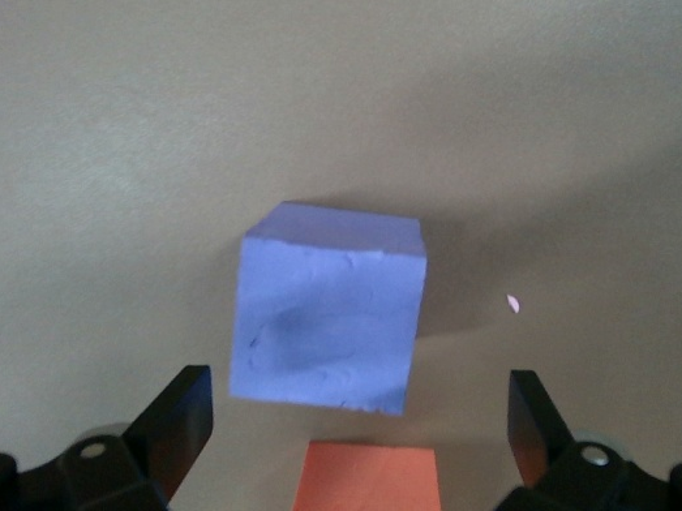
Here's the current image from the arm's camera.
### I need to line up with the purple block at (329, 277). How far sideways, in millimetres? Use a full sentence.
Measured left/right from the fingertips, the purple block at (329, 277) sits 10 millimetres to the left.

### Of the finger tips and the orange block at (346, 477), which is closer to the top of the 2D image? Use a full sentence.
The finger tips are nearer the top of the 2D image than the orange block at (346, 477).

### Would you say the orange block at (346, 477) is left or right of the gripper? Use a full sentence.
To line up with the orange block at (346, 477), the gripper must shift left.

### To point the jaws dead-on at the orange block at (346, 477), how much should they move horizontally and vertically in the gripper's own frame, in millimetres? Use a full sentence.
Aligning the claw with the orange block at (346, 477) in the end effector's frame takes 11 millimetres to the left and 67 millimetres down.

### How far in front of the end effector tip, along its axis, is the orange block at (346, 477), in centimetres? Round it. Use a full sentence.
The forward offset of the orange block at (346, 477) from the gripper's fingertips along the tool axis is 6 centimetres.

